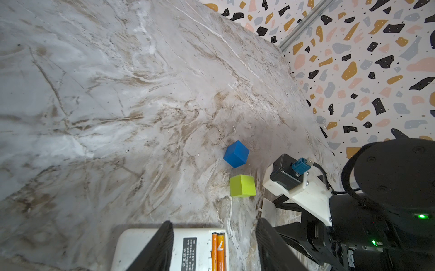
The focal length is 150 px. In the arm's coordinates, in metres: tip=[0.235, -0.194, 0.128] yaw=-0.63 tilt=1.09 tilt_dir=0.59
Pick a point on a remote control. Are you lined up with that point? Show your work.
Remote control: at (200, 233)
Where the gripper would land if it went straight down: (157, 233)
Gap right in the image ≈ 0.048 m
Gap up in the image ≈ -0.001 m
Image right, in the arm's axes = (cos(yaw), sin(yaw)) = (cos(-0.63), sin(-0.63)) = (0.808, -0.589)
Image up, in the arm's axes = (-sin(yaw), cos(yaw)) = (0.589, 0.808)
Move = gap right · image right + gap up · image up = 0.048 · (0.808, -0.589) + (-0.001) · (0.589, 0.808) = (0.038, -0.029) m
Goal = tip + move = (0.235, -0.194) + (0.038, -0.029) = (0.273, -0.223) m
Distance to move = √(0.038² + (-0.029)²) = 0.048 m
Lined up (within 0.02 m)? 0.048 ≥ 0.02, so no
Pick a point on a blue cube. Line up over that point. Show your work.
Blue cube: at (236, 154)
Where the gripper would land if it went straight down: (157, 233)
Gap right in the image ≈ 0.103 m
Gap up in the image ≈ 0.108 m
Image right, in the arm's axes = (cos(yaw), sin(yaw)) = (cos(-0.63), sin(-0.63)) = (0.808, -0.589)
Image up, in the arm's axes = (-sin(yaw), cos(yaw)) = (0.589, 0.808)
Move = gap right · image right + gap up · image up = 0.103 · (0.808, -0.589) + 0.108 · (0.589, 0.808) = (0.147, 0.027) m
Goal = tip + move = (0.235, -0.194) + (0.147, 0.027) = (0.382, -0.167) m
Distance to move = √(0.147² + 0.027²) = 0.149 m
Already lined up (within 0.02 m)? 0.149 ≥ 0.02, so no
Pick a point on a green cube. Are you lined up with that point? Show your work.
Green cube: at (241, 186)
Where the gripper would land if it went straight down: (157, 233)
Gap right in the image ≈ 0.111 m
Gap up in the image ≈ 0.060 m
Image right, in the arm's axes = (cos(yaw), sin(yaw)) = (cos(-0.63), sin(-0.63)) = (0.808, -0.589)
Image up, in the arm's axes = (-sin(yaw), cos(yaw)) = (0.589, 0.808)
Move = gap right · image right + gap up · image up = 0.111 · (0.808, -0.589) + 0.060 · (0.589, 0.808) = (0.125, -0.017) m
Goal = tip + move = (0.235, -0.194) + (0.125, -0.017) = (0.360, -0.211) m
Distance to move = √(0.125² + (-0.017)²) = 0.126 m
Lined up (within 0.02 m)? 0.126 ≥ 0.02, so no
